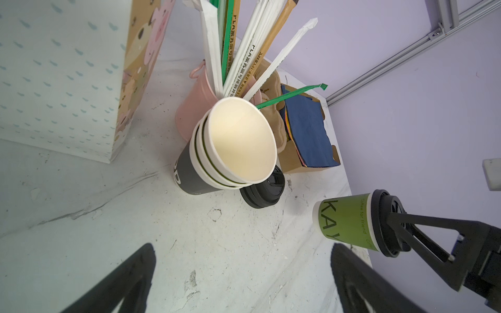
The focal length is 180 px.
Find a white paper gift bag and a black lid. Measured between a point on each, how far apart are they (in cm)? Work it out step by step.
White paper gift bag: pixel (79, 49), depth ≈ 8.8 cm
Black lid: pixel (261, 194), depth ≈ 31.2 cm
Difference in the image plane ≈ 16.2 cm
Depth difference = 31.2 − 8.8 = 22.4 cm
Straight-line distance = √(difference in the image plane² + depth difference²) = √(16.2² + 22.4²) = 27.6 cm
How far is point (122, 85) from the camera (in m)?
0.111
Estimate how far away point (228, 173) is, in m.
0.159
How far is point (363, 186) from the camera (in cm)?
68.4
